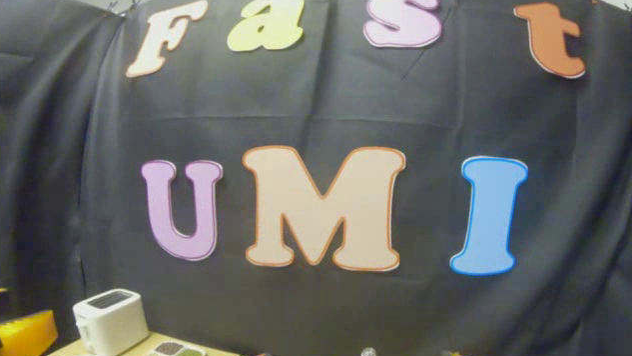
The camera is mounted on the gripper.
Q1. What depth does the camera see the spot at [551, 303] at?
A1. It's roughly 59.4 cm from the lens.

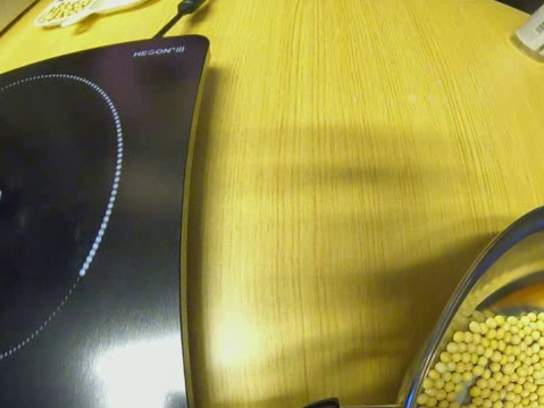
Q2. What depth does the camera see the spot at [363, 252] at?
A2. It's roughly 21.4 cm from the lens.

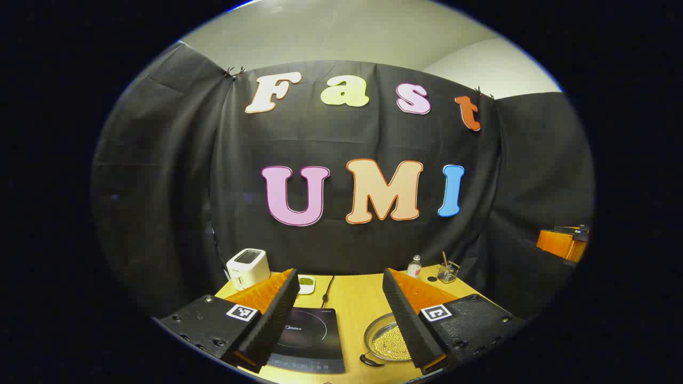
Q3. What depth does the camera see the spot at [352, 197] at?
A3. It's roughly 69.6 cm from the lens.

